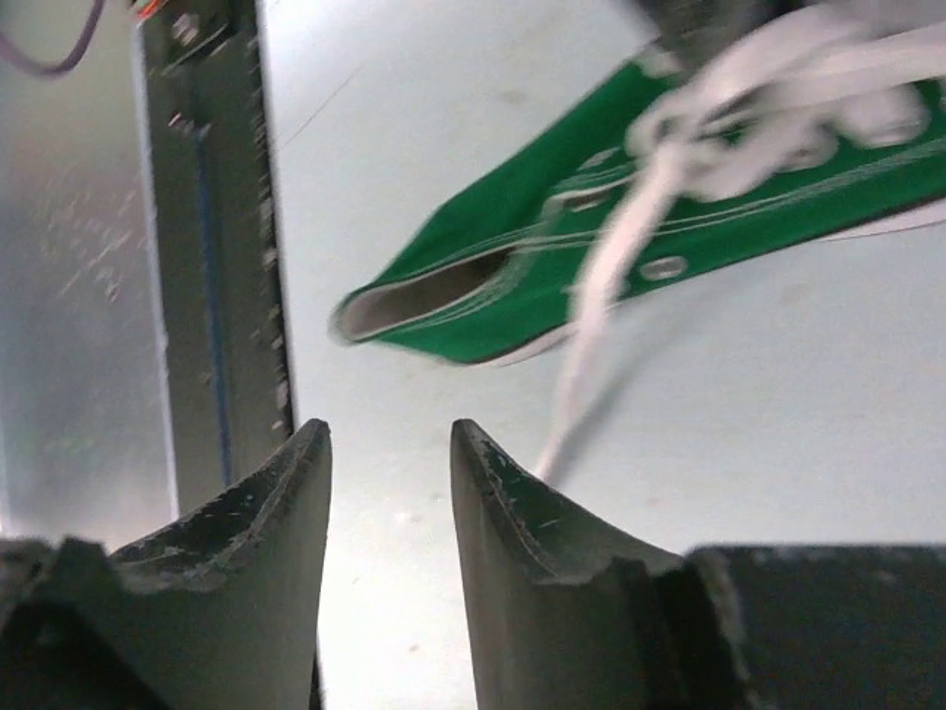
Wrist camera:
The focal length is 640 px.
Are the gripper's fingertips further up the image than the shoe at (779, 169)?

No.

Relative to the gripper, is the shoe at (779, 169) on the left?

No

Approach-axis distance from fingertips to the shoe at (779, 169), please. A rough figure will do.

That'd be 5 cm.

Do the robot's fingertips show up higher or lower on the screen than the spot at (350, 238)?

The robot's fingertips are lower in the camera image.

